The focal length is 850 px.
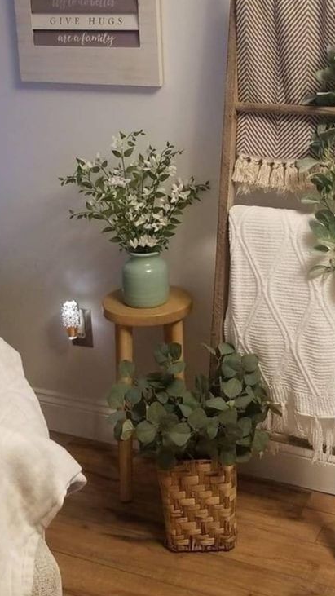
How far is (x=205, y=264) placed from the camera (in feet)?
7.58

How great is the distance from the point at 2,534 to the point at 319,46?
1214mm

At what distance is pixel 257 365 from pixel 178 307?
264 mm

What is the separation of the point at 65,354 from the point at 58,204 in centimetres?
47

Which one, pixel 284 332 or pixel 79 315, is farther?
pixel 79 315

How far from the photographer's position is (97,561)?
2.11 metres

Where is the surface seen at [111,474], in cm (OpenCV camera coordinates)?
(-16, 49, 246)

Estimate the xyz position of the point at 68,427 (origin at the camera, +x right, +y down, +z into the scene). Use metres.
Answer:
(-0.30, 0.40, 2.70)

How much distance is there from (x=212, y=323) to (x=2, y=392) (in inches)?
33.9

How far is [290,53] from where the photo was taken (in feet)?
6.15

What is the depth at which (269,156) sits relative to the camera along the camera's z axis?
6.49ft

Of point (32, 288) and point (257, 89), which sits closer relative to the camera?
point (257, 89)

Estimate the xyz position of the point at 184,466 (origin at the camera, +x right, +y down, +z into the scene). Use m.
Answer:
(0.04, 0.38, 2.01)

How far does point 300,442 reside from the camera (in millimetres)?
2145

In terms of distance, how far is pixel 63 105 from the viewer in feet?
7.80

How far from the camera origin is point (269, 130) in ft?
6.46

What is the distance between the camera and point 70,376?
2650 millimetres

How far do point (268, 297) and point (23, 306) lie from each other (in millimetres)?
957

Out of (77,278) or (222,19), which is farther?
(77,278)

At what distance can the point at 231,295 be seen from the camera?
80.4 inches

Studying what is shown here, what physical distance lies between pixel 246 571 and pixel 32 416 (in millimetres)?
890
